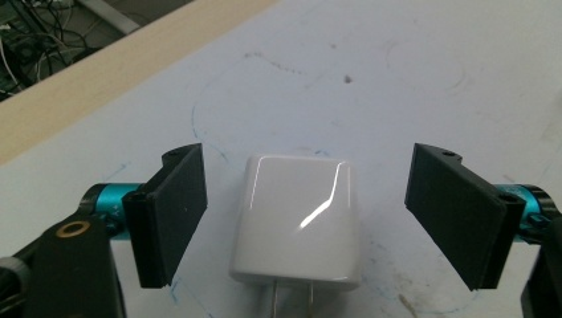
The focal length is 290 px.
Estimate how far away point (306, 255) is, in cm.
10.3
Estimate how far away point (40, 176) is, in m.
0.149
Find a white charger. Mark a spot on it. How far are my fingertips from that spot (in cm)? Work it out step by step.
Where the fingertips would meet: pixel (305, 178), depth ≈ 11.4 cm
White charger: pixel (297, 221), depth ≈ 10.9 cm
Forward = object depth - fingertip depth = 10.9 - 11.4 = -0.5 cm
Right of the fingertips ≈ -0.3 cm
Down from the fingertips ≈ 1.6 cm
Straight-line distance = √(forward² + right² + down²) = √((-0.5)² + (-0.3)² + 1.6²) = 1.7 cm
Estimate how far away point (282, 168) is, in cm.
12.1
